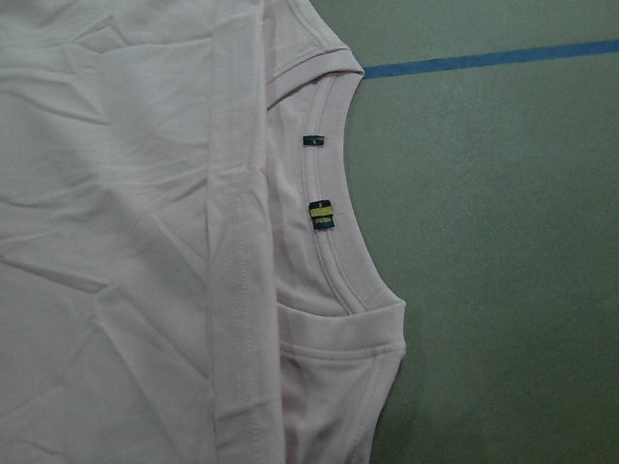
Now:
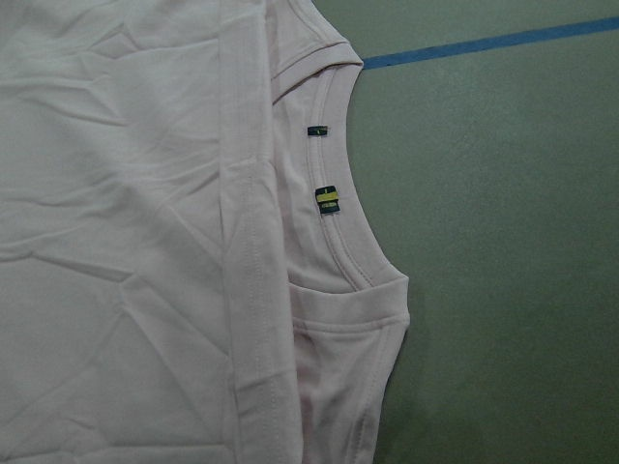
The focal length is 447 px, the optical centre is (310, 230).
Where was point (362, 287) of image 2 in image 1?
[355, 311]
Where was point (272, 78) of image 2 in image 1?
[267, 83]
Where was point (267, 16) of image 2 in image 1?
[265, 18]
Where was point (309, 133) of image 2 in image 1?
[305, 143]
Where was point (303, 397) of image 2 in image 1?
[288, 429]
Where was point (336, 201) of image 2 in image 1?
[330, 216]
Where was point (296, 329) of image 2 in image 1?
[283, 353]
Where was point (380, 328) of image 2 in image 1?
[373, 356]
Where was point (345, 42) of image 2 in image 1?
[346, 48]
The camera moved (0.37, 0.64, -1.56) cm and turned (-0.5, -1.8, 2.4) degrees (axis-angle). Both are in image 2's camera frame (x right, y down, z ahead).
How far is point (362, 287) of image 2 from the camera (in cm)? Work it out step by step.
Same point in image 1: (355, 311)
Lens distortion: small
Corrected for the turn = (355, 311) rotated by (0.5, 1.8, -2.4) degrees = (372, 305)
Disparity in y = 305 - 287 = 18 px
Pixels from centre = 305 - 230 = 75 px
Depth = (focal length * move down - pixels from centre * move ahead) / disparity = (447 * 0.64 - 75 * (-1.56)) / 18 = (286.08 - (-117)) / 18 = 403.08 / 18 = 22.4 cm
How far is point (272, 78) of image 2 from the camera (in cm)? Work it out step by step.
Same point in image 1: (267, 83)
Lens distortion: small
Corrected for the turn = (267, 83) rotated by (0.5, 1.8, -2.4) degrees = (275, 81)
Disparity in x = 275 - 272 = 3 px, too small to triangulate
Depth by eye: about 30.6 cm
